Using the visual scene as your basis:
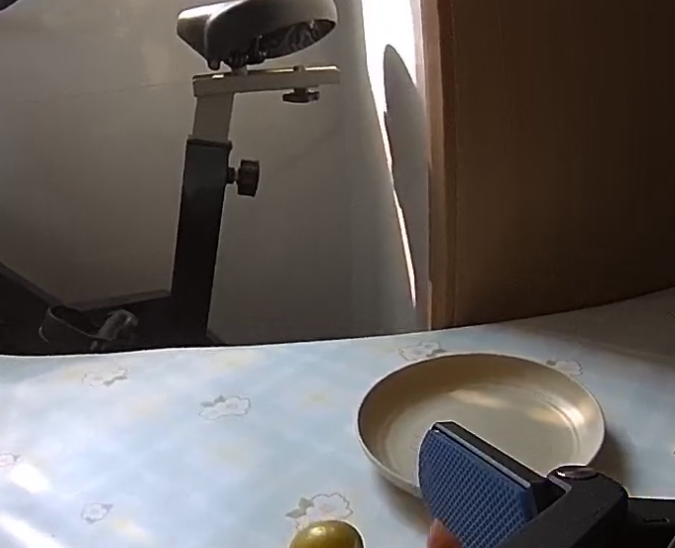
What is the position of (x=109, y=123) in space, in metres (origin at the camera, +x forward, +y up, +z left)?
(1.221, 0.262, 0.390)

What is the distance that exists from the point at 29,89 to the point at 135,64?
19.4 centimetres

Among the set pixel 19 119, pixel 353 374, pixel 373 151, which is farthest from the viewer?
pixel 19 119

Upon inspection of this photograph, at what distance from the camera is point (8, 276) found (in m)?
1.007

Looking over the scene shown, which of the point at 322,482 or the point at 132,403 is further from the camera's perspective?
the point at 132,403

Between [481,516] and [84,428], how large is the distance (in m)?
0.545

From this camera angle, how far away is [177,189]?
128.1cm

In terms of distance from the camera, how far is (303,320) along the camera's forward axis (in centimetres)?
141.6

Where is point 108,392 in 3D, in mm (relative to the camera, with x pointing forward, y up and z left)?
(652, -111, 208)

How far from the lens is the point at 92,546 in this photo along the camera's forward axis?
0.463 m

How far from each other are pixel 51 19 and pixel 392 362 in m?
0.862

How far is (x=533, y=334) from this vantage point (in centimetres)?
72.5

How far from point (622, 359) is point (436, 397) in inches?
7.73

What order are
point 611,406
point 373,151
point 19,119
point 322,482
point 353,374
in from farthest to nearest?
point 19,119 → point 373,151 → point 353,374 → point 611,406 → point 322,482

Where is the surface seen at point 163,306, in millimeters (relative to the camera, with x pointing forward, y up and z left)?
(1062, -48, 254)

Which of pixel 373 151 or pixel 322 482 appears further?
pixel 373 151

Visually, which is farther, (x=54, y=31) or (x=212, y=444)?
(x=54, y=31)

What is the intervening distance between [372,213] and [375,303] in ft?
0.503

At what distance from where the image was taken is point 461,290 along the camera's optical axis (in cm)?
77.0

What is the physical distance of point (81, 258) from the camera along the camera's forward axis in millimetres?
1298

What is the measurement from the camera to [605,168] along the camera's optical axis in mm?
744

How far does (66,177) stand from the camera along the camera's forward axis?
1243 mm

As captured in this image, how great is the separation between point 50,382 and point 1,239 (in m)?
0.703
